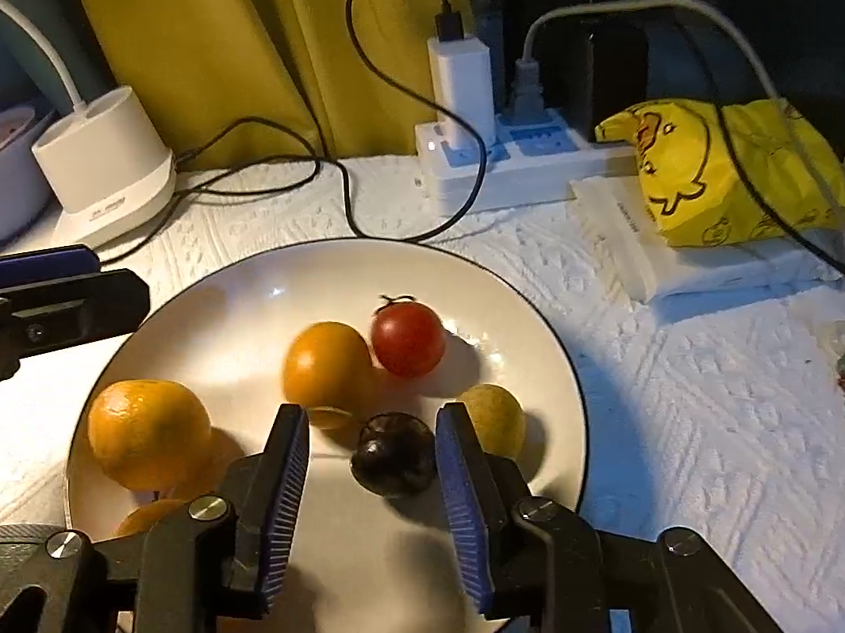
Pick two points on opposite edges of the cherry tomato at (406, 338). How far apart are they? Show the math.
Actual size ≈ 3.0 cm
Edges: (377, 309), (436, 368)
Apparent size = √((436 - 377)² + (368 - 309)²) = 83 px
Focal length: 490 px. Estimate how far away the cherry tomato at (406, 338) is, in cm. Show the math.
Depth = focal length · actual size / apparent size = 490 · 3.0 / 83 = 17.7 cm
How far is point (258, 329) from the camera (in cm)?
20.6
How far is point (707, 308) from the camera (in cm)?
18.3
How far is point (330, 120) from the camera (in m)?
0.320
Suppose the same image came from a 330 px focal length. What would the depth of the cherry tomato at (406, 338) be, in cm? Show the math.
Depth = focal length · actual size / apparent size = 330 · 3.0 / 83 = 11.9 cm
